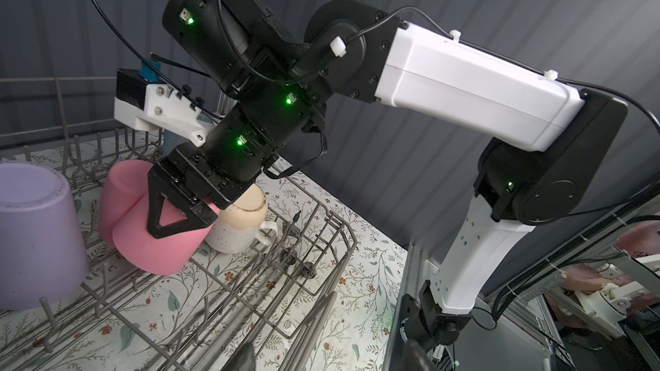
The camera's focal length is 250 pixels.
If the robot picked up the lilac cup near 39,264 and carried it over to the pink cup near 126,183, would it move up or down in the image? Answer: up
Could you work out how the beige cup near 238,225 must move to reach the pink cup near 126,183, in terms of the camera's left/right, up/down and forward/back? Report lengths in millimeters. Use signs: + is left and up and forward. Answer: [+107, +50, -79]
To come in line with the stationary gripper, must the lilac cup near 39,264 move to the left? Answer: no
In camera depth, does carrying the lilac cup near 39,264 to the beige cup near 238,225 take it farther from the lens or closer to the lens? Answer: farther
